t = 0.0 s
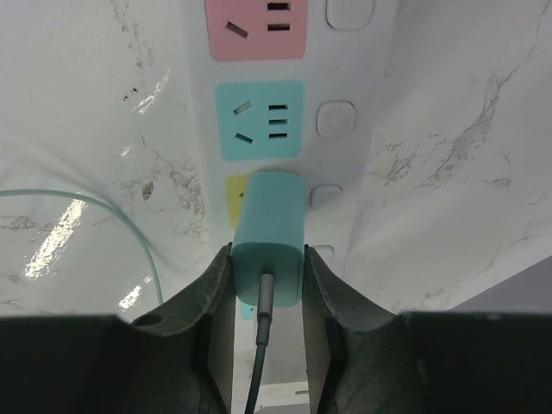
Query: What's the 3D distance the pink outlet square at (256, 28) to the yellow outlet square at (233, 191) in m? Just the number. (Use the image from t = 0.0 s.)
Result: 0.086
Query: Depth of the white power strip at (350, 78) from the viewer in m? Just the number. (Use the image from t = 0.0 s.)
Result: 0.159
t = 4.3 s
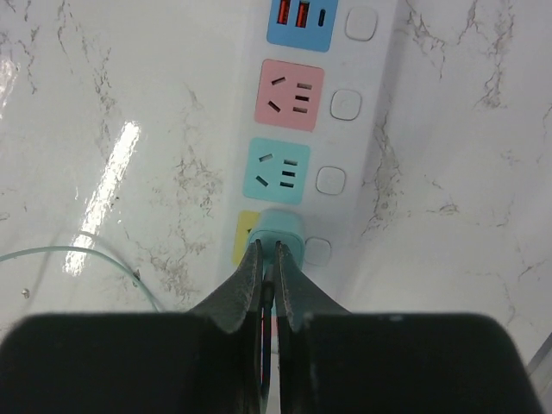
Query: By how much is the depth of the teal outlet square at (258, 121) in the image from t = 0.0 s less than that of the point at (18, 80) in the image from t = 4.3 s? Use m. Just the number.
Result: 0.045
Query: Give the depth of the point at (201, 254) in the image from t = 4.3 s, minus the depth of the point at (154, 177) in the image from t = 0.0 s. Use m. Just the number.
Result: 0.047
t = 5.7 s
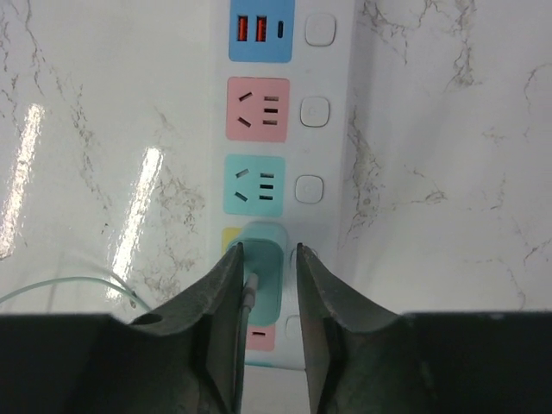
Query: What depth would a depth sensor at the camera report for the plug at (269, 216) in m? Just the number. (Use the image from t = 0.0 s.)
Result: 0.143
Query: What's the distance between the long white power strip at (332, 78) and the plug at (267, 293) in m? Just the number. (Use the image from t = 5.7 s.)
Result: 0.116
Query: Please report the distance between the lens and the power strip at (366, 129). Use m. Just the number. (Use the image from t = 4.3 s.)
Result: 0.214
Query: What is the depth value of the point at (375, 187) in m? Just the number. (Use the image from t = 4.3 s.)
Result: 0.221
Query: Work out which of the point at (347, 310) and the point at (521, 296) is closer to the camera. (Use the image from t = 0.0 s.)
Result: point at (347, 310)
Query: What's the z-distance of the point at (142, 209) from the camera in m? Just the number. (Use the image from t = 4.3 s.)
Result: 0.225
